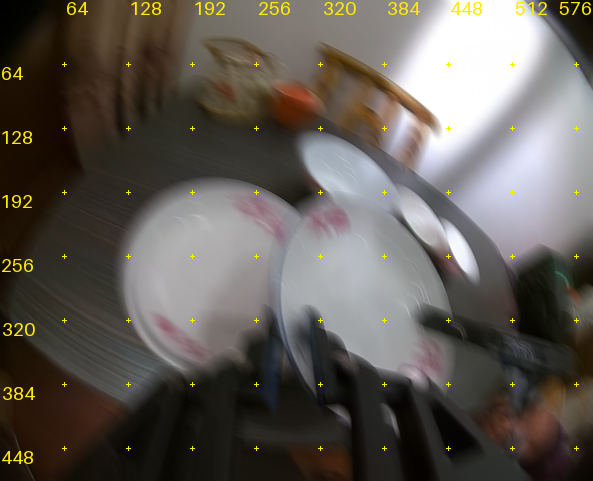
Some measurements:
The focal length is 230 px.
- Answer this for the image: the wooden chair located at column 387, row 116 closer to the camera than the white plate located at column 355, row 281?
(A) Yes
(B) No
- B
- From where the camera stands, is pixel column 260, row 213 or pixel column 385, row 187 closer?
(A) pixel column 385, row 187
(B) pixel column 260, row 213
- B
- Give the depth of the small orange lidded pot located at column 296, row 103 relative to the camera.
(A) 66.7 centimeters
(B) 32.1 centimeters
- B
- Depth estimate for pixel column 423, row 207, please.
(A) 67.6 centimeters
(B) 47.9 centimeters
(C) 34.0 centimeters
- C
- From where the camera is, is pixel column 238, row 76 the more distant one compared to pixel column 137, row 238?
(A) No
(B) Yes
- B
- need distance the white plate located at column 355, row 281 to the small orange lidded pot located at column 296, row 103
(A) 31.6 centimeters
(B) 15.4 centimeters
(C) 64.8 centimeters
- A
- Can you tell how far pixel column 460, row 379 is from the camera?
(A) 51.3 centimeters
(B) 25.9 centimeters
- B
